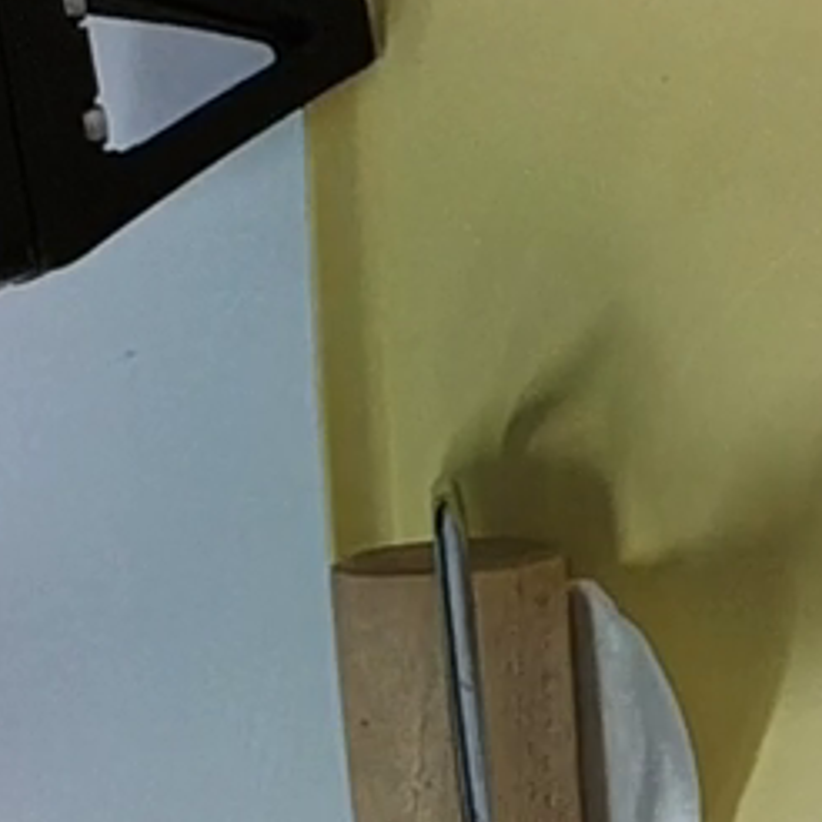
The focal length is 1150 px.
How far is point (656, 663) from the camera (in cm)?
18.4
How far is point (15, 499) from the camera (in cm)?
31.8
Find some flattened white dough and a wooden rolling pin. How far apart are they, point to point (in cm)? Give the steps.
Flattened white dough: at (643, 756), depth ≈ 18.3 cm
Wooden rolling pin: at (526, 690), depth ≈ 17.5 cm
Difference across the image ≈ 2.3 cm
Depth difference = 18.3 - 17.5 = 0.8 cm
Total distance = sqrt(difference across the image^2 + depth difference^2) = sqrt(2.3^2 + 0.8^2) = 2.4 cm
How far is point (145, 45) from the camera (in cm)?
25.2
